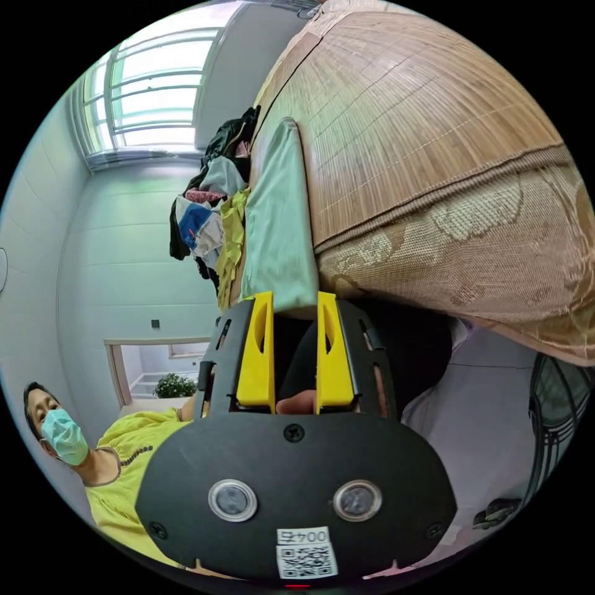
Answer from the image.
> Give me the range from the camera to point (325, 434). I need it in cm. Return JSON.
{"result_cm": 4.4}
> distance from camera to point (273, 150), in cm? Return JSON.
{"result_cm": 32.1}
> does point (217, 256) sit further than 160 cm away from the lens
Return JSON.
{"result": false}
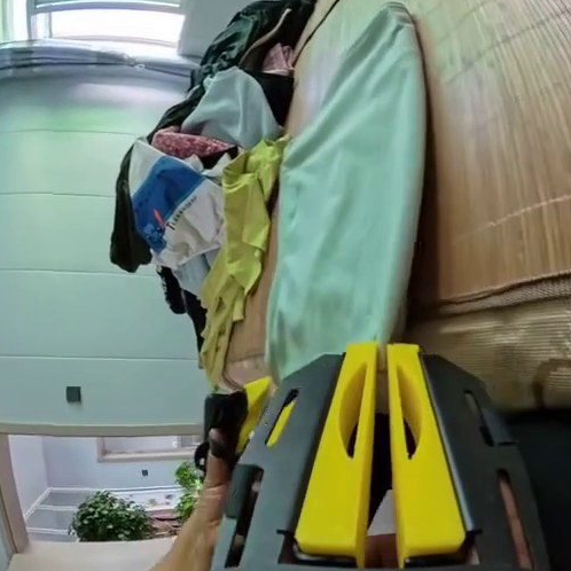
> Give me the range from the camera to point (143, 552). I need it in cm. Return JSON.
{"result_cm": 187.0}
> distance from camera to point (536, 104), in cm? Return JSON.
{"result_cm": 14.1}
> does point (131, 351) sit further than 500 cm away from the lens
Return JSON.
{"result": false}
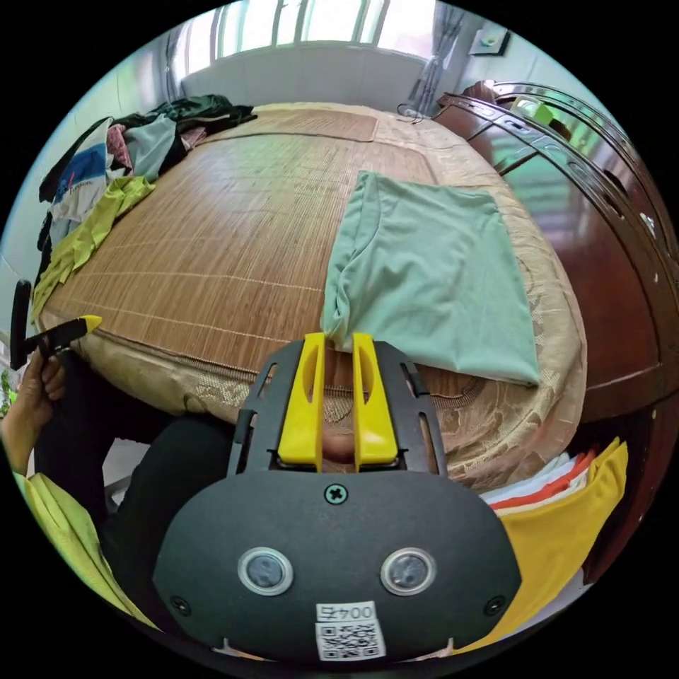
> Give me the range from the camera to point (474, 429). I need it in cm. Return JSON.
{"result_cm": 20.7}
> distance from camera to point (431, 339), in cm? Return JSON.
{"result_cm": 21.0}
> does point (443, 329) sit further than 17 cm away from the lens
Return JSON.
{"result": true}
